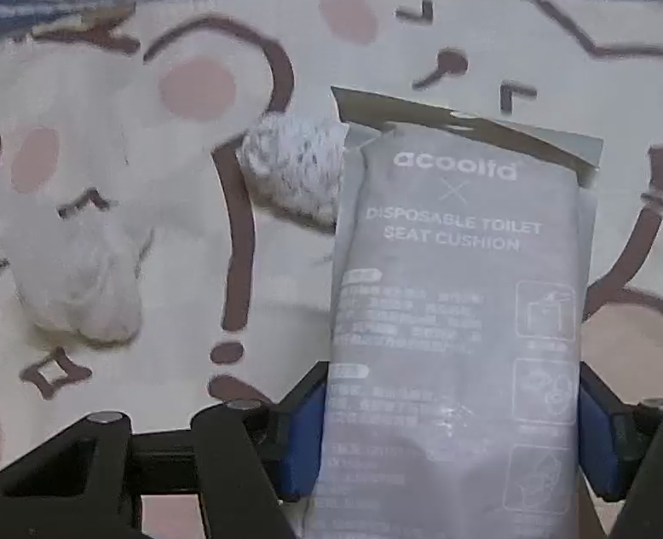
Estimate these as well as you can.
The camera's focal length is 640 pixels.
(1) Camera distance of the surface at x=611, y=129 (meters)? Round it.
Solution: 0.33
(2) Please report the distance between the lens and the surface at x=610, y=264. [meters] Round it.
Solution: 0.28
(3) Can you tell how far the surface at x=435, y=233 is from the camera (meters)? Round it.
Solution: 0.15
